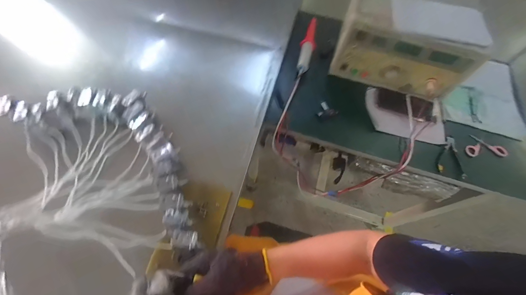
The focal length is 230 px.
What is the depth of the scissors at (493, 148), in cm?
62.4
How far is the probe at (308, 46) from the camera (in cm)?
71.3
